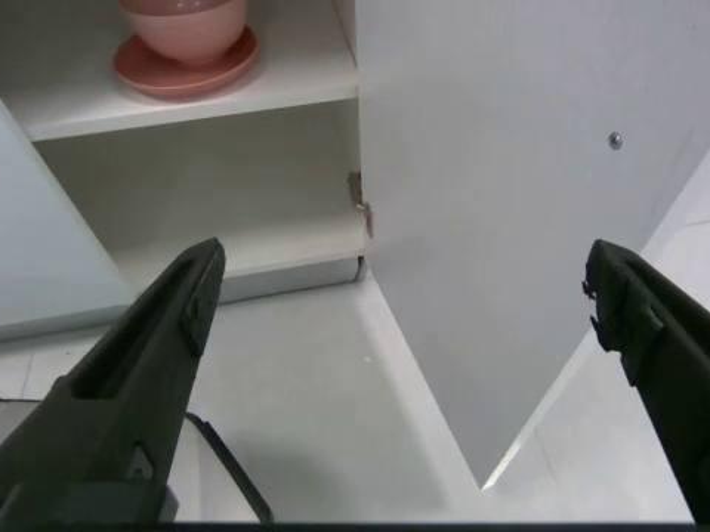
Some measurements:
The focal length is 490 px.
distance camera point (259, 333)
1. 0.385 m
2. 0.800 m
2
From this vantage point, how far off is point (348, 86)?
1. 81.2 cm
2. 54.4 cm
2
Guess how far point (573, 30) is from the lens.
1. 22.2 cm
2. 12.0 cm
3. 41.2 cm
1
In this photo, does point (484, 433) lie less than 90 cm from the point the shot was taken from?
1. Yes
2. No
1
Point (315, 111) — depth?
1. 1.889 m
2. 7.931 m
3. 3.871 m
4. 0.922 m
4
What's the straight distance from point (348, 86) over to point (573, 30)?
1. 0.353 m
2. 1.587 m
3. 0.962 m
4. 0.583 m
1
